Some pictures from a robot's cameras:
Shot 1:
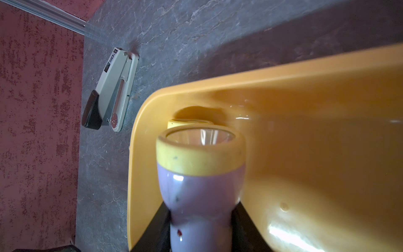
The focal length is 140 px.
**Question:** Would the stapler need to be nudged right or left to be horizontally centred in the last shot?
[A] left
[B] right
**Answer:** B

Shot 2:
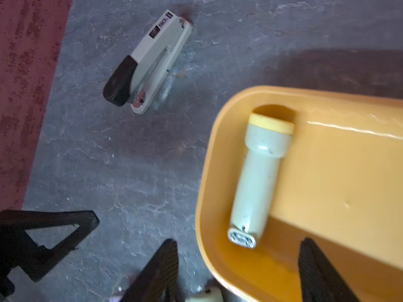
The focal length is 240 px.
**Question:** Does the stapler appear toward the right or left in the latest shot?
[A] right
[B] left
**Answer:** B

